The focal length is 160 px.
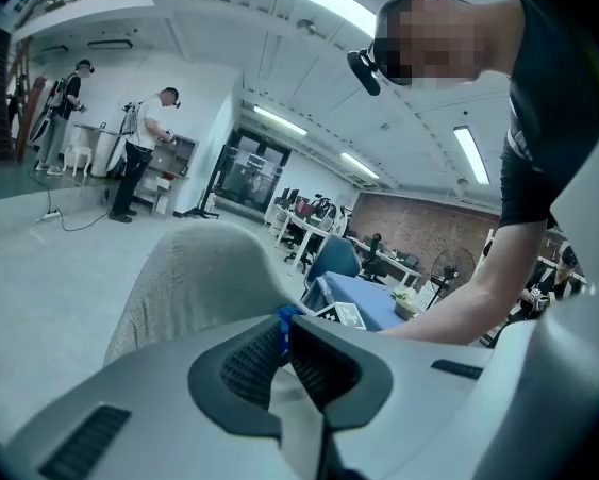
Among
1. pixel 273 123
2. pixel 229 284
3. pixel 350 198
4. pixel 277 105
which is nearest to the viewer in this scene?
pixel 229 284

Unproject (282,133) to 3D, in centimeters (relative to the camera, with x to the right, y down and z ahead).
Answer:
(-43.6, -300.9, 402.6)

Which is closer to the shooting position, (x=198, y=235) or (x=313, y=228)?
(x=198, y=235)

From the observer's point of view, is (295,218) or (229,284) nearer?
(229,284)

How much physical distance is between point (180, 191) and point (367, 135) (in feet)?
12.59

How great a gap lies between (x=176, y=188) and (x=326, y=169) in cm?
409.1

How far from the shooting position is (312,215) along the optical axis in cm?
226.4

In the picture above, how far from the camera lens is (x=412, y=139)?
2397 mm

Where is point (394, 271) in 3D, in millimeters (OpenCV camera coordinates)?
(2502, 843, 3952)

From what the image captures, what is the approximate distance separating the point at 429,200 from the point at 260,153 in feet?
15.70

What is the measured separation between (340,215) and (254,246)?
209.0 centimetres

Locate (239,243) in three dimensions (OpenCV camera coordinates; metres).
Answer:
(-0.141, 0.008, 0.366)

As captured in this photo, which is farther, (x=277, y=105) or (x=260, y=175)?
(x=260, y=175)

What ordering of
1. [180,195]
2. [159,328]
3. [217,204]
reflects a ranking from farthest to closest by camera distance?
[217,204]
[180,195]
[159,328]

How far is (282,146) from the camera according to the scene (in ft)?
13.99

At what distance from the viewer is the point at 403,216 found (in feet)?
13.90

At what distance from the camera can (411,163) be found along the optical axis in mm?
3153

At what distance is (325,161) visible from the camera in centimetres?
457.3

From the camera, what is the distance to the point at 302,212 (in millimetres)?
2643

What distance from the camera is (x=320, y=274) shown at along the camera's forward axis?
47.18 inches

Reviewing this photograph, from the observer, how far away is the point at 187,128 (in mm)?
1963

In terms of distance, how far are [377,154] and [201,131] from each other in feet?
12.71

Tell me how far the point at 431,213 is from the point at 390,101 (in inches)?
121.75
